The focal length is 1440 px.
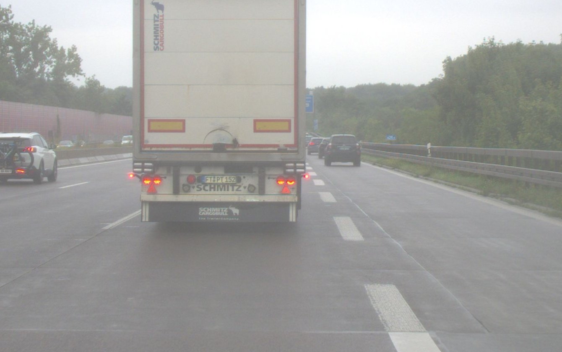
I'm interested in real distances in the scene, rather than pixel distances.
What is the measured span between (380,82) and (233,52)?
214cm

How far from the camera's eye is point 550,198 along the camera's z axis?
30241mm

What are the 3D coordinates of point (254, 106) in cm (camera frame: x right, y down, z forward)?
(-37, -99, 2050)

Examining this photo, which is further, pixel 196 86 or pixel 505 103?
pixel 505 103

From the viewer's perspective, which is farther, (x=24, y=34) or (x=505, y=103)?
(x=505, y=103)

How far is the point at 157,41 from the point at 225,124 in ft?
5.00

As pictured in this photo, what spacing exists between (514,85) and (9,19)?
54.1m

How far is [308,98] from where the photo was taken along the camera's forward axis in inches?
805

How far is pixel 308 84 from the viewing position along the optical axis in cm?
2046

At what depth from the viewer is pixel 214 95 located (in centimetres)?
2049

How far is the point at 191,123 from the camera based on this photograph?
67.3 ft

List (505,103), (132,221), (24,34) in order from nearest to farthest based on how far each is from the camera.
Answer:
(24,34) < (132,221) < (505,103)

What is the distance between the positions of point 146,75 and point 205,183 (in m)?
1.74

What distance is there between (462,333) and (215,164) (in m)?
9.97

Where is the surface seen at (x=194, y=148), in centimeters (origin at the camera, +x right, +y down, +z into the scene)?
(-124, -38, 2055)

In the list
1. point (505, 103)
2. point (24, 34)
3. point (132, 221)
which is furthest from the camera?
point (505, 103)

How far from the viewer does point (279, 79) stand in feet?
67.2

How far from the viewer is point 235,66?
67.2ft

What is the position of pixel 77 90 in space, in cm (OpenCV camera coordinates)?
(-290, -122, 2041)

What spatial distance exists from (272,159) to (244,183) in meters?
0.53

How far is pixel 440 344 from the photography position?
10.5 meters

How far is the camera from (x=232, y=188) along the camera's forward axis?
2057 centimetres
